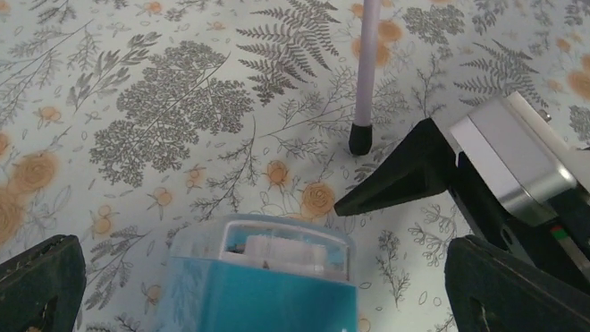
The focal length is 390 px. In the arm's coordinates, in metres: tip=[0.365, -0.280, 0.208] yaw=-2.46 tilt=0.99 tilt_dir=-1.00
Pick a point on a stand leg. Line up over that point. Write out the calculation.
Stand leg: at (360, 140)
Where the gripper would land: (264, 258)
Gap right in the image ~ 0.111 m
Gap up in the image ~ 0.132 m
Image right, in the arm's axes = (cos(yaw), sin(yaw)) = (cos(-2.46), sin(-2.46)) = (-0.777, -0.630)
Image up, in the arm's axes = (-sin(yaw), cos(yaw)) = (0.630, -0.777)
Move = gap right * image right + gap up * image up = 0.111 * (-0.777, -0.630) + 0.132 * (0.630, -0.777) = (-0.003, -0.172) m
Goal = tip + move = (0.365, -0.280) + (-0.003, -0.172) = (0.362, -0.452) m
Distance to move = sqrt((-0.003)**2 + (-0.172)**2) = 0.172 m
Lined up already (within 0.02 m)? 0.172 >= 0.02, so no
